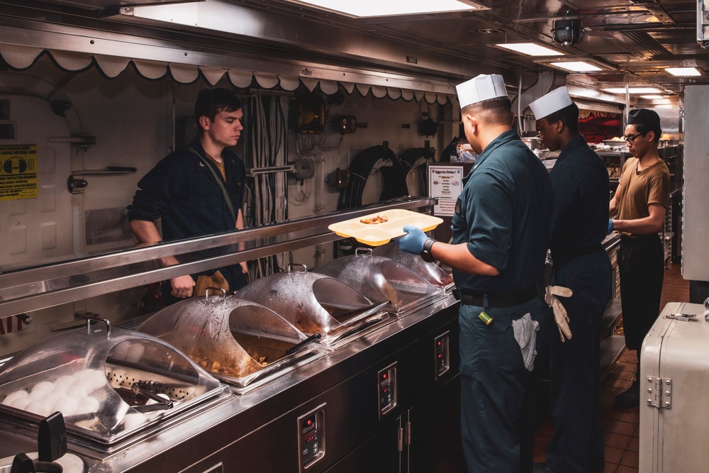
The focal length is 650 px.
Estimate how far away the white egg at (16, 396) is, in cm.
190.5
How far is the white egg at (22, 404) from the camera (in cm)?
187.5
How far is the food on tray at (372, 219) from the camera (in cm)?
300.0
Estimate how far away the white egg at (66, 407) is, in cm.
186.3
